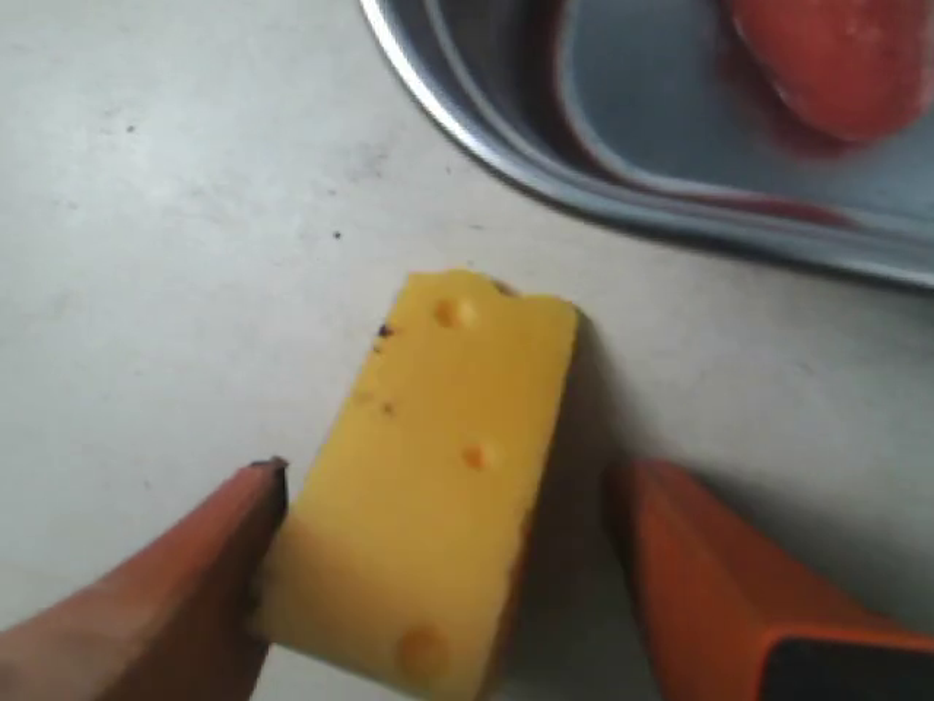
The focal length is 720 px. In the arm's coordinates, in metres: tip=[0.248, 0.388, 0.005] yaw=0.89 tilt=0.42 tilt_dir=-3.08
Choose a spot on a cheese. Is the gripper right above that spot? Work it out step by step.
Cheese: at (387, 577)
Going straight down, the gripper lands at: (461, 510)
Offset right in the picture ≈ -0.002 m
Offset up in the picture ≈ -0.001 m
Picture right, in the arm's axes = (cos(yaw), sin(yaw)) = (cos(0.89), sin(0.89)) = (0.629, 0.777)
Picture up, in the arm's axes = (-sin(yaw), cos(yaw)) = (-0.777, 0.629)
Move = offset right × picture right + offset up × picture up = -0.002 × (0.629, 0.777) + (-0.001) × (-0.777, 0.629) = (0.000, -0.002) m
Target = tip + move = (0.248, 0.388) + (0.000, -0.002) = (0.248, 0.386) m
Distance to move = √(0.000² + (-0.002)²) = 0.002 m
Lined up (within 0.02 m)? 0.002 < 0.02, so yes
